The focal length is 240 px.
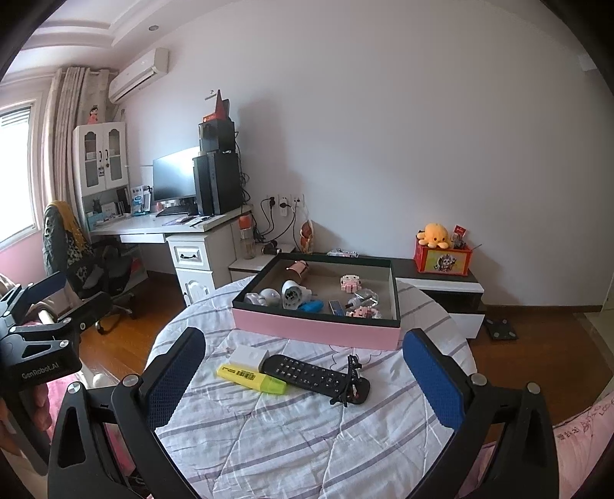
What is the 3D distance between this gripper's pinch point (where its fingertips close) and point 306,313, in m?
0.224

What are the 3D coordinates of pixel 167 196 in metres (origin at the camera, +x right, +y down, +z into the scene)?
(-1.020, -0.502, 1.534)

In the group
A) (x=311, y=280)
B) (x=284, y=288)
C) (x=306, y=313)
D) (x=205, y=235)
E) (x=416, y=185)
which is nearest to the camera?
(x=306, y=313)

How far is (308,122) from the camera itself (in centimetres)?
125.1

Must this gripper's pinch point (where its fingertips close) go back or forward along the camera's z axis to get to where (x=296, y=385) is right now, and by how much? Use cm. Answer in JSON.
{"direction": "forward", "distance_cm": 15.0}

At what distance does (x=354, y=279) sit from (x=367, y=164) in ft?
3.337

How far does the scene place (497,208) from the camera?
43.22 inches

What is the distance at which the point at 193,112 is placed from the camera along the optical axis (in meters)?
1.394

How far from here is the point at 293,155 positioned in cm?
135.4

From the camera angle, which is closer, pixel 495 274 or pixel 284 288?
pixel 284 288

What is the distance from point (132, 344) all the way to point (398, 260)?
1.855 m

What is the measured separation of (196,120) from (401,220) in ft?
5.310

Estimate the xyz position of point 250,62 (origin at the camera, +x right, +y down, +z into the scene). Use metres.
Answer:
(-0.351, -1.372, 1.160)

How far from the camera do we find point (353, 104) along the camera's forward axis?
114.3 centimetres

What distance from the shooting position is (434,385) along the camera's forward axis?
0.071 meters

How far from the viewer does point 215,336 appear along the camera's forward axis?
0.379 m

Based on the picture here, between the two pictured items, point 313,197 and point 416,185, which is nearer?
point 416,185

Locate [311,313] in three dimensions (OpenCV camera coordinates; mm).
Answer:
(15, 74, 348)

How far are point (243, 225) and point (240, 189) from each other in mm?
303

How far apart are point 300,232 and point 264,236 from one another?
28.7 cm

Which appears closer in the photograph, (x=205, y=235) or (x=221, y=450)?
(x=221, y=450)

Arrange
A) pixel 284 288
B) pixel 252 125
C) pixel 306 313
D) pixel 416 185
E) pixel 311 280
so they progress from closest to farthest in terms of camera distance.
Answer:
pixel 306 313
pixel 284 288
pixel 311 280
pixel 416 185
pixel 252 125

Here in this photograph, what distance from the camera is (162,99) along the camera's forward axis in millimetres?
1408

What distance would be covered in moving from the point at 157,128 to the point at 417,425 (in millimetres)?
2337

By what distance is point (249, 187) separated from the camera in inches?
59.51

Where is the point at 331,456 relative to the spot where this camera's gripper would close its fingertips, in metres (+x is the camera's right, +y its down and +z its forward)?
(0.029, 0.165, 0.055)

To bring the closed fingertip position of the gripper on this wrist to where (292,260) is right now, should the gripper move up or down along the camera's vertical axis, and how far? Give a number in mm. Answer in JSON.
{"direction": "up", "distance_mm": 43}
